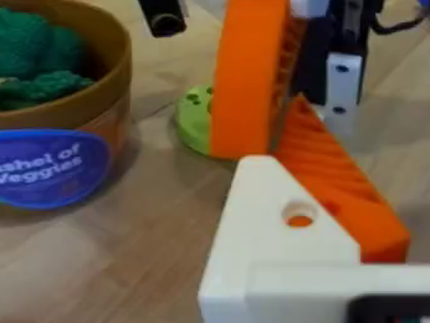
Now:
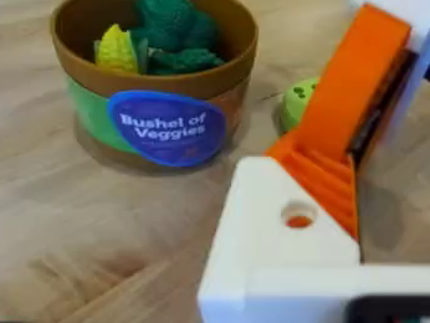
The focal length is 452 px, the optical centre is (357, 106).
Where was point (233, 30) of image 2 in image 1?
[99, 43]
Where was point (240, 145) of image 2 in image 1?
[130, 170]
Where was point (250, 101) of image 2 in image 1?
[135, 119]
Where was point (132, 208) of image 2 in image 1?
[6, 264]
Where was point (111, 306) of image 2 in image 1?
out of view
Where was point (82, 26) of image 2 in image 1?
out of view
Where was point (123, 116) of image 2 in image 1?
out of view
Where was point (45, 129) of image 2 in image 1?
out of view
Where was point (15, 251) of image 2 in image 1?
out of view
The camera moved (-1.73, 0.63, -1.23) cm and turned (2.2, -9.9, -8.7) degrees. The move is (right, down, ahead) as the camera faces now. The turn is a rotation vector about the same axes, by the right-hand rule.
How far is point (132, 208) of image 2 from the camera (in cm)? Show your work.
In image 1: (6, 264)
Lens distortion: small
With the camera's turn undone = (6, 264) rotated by (-2.2, 9.9, 8.7) degrees = (96, 221)
Disparity in x = 96 - 132 = -36 px
Pixels from centre = 96 - 357 = -261 px
Depth = (focal length * move right - pixels from centre * move ahead) / disparity = (452 * (-1.73) - (-261) * (-1.23)) / (-36) = (-781.96 - 321.03) / (-36) = -1102.99 / (-36) = 30.6 cm
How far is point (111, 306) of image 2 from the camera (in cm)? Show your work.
In image 1: out of view, so can't triangulate
Estimated depth ~ 25.7 cm
